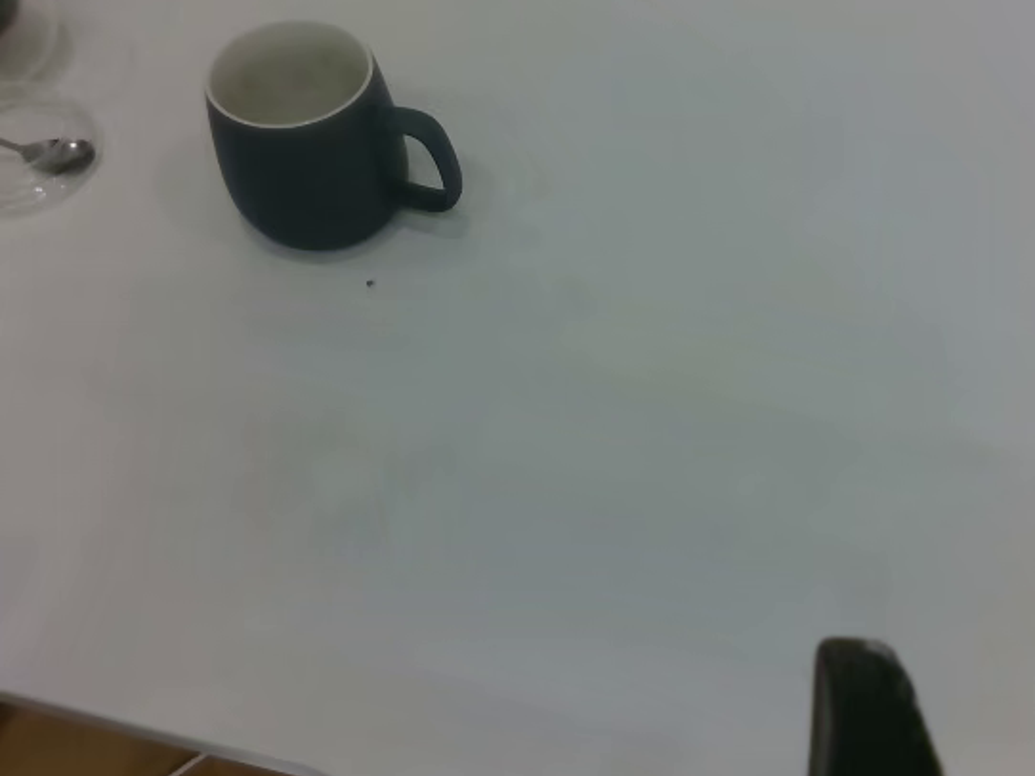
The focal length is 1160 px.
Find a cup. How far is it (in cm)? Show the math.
Pixel: (308, 123)
Endpoints: (286, 22), (365, 237)
Span in pixels = √((365 - 286)² + (237 - 22)²) = 229 px
Real span ≈ 10.8 cm
Depth = focal length · real span / span in pixels = 1160 · 10.8 / 229 = 54.7 cm
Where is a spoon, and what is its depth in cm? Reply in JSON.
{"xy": [58, 157], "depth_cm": 63.9}
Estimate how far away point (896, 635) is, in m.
0.480
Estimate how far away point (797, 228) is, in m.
0.597
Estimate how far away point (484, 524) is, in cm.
51.4
